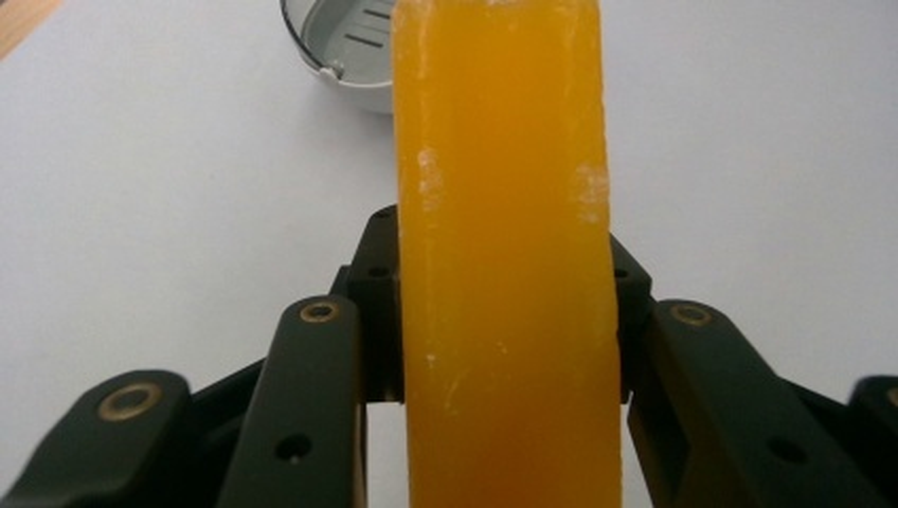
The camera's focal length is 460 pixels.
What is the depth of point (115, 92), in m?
0.26
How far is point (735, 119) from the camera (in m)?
0.23
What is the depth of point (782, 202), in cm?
22.0
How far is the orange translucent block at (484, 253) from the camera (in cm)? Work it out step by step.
Physical size ≈ 3.4 cm
Opposite edges: (400, 257), (607, 249)
Apparent size = √((607 − 400)² + (257 − 249)²) = 207 px
Depth = focal length × physical size / apparent size = 460 × 3.4 / 207 = 7.6 cm
